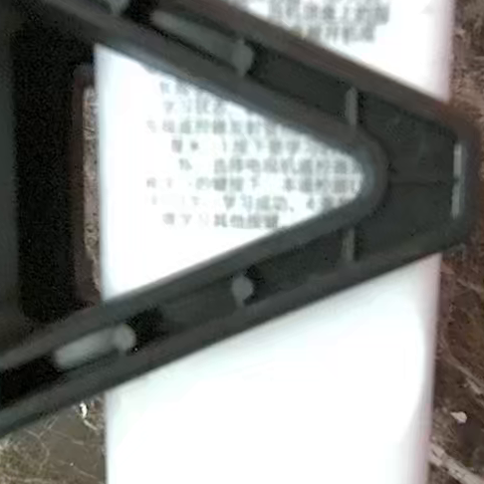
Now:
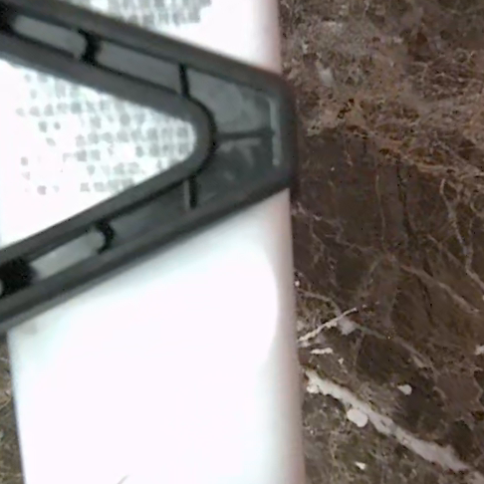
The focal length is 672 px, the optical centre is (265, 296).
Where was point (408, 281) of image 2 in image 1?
[466, 297]
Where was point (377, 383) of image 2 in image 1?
hidden
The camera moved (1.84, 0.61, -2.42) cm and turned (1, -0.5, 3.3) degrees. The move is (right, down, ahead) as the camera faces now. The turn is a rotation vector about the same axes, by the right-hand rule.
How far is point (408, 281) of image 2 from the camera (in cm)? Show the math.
Match in image 1: (466, 297)
Lens distortion: small
With the camera's turn undone = (466, 297) rotated by (-1, 0.5, -3.3) degrees = (472, 297)
Parallax in x = 472 - 408 = 64 px
Pixels from centre = 472 - 265 = 207 px
Depth = (focal length * move right - pixels from centre * move ahead) / parallax = (672 * 1.84 - 207 * (-2.42)) / 64 = (1236.48 - (-500.94)) / 64 = 1737.42 / 64 = 27.1 cm
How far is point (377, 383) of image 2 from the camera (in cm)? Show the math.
Match in image 1: hidden, so can't triangulate
Depth ≈ 25.9 cm
